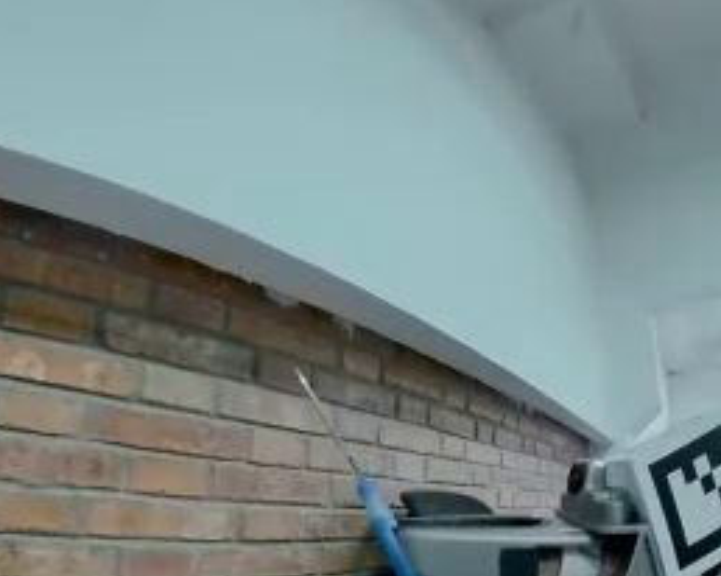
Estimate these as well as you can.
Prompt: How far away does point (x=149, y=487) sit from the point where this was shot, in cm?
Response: Roughly 42.6 centimeters.

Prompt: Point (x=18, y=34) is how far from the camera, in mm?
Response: Roughly 328 millimeters.

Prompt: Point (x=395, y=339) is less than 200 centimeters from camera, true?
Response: Yes.

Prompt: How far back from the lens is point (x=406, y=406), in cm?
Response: Roughly 89.0 centimeters.

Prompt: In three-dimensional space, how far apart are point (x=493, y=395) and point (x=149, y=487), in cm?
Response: Roughly 102.5 centimeters.

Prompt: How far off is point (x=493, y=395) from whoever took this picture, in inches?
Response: Roughly 48.8 inches.

